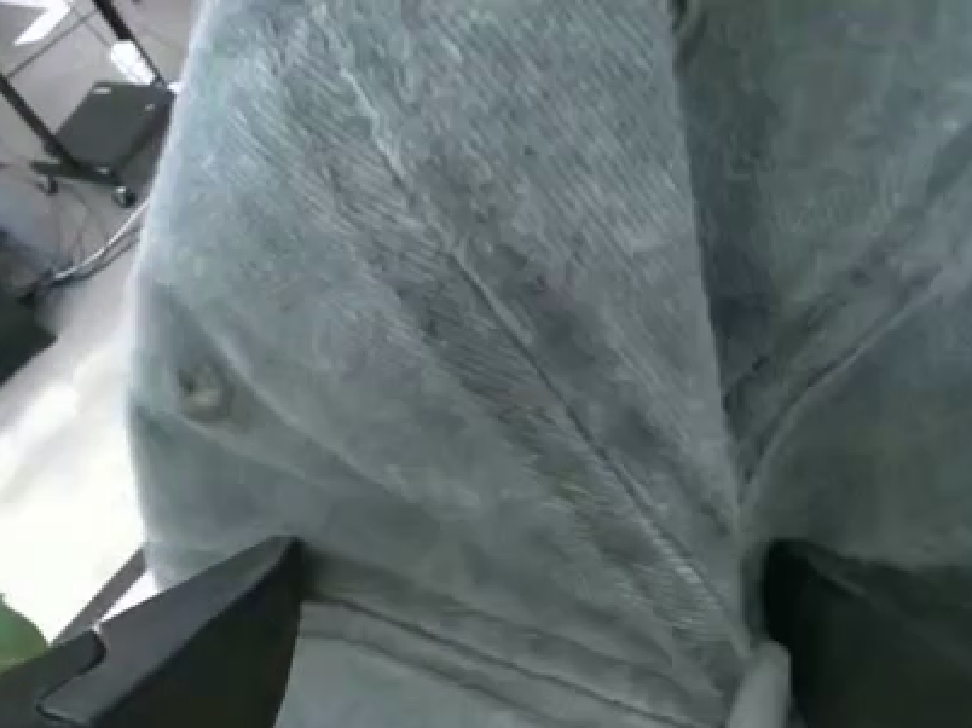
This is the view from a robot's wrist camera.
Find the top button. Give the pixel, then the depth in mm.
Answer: (748,709), 93 mm
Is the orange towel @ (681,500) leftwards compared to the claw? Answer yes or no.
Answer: Not in this picture
